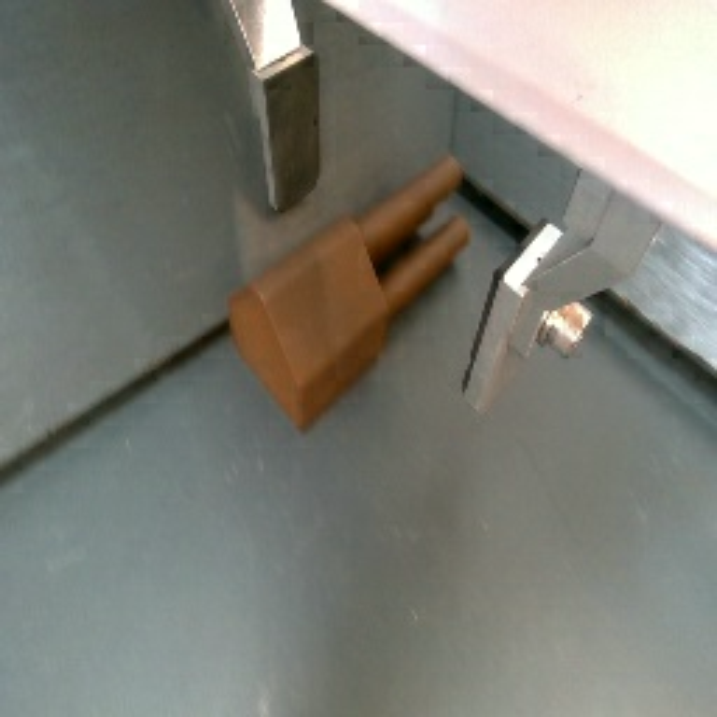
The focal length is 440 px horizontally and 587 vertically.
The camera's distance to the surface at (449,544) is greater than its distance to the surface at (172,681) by 2.3 centimetres.
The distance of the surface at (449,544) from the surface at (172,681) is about 8.2 centimetres.
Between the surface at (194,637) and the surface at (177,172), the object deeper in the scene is the surface at (177,172).
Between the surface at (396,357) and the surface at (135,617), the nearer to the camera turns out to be the surface at (135,617).
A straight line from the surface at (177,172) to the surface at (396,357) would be 9.4 centimetres long.
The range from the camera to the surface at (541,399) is 16.5 centimetres.
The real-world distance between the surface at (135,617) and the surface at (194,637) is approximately 1.7 centimetres.
